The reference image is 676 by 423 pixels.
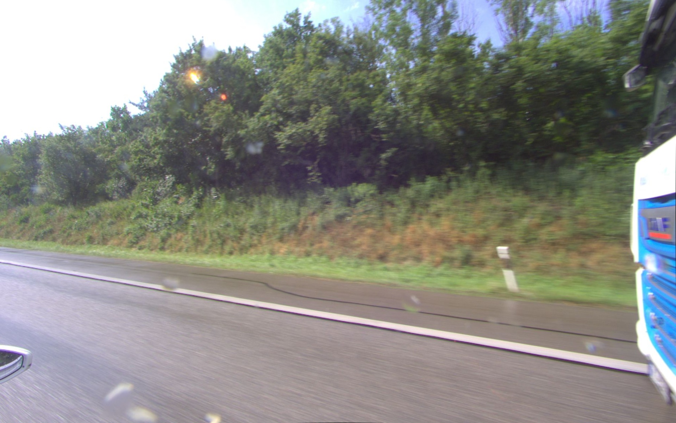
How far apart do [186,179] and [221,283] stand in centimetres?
1889

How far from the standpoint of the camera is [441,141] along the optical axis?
15121 mm

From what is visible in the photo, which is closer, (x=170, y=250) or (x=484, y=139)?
(x=484, y=139)

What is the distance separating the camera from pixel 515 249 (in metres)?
10.0

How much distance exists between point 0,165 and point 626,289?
73.4m

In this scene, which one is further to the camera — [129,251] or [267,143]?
[267,143]

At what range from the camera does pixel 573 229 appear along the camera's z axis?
9776 millimetres

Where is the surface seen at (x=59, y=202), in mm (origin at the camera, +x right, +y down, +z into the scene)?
(-29301, -1546, 36305)

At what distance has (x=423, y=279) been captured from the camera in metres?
9.09

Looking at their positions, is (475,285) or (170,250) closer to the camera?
(475,285)

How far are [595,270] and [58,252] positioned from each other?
21016 mm

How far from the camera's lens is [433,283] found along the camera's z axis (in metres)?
8.66

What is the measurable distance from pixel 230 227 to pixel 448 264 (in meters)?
10.8

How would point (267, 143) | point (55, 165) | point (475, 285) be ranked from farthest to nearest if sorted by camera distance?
point (55, 165) → point (267, 143) → point (475, 285)

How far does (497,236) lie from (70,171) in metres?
36.6

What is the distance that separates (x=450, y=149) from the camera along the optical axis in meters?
18.1

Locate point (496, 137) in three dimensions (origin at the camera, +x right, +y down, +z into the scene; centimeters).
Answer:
(668, -326, 1458)

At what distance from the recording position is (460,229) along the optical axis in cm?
1141

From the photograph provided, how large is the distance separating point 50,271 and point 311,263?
7.80 m

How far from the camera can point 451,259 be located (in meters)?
10.6

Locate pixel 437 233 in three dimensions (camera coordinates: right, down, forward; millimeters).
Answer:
(3317, 499, 11622)

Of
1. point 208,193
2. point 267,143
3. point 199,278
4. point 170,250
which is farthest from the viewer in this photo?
point 208,193

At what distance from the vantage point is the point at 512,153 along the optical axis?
1390 centimetres
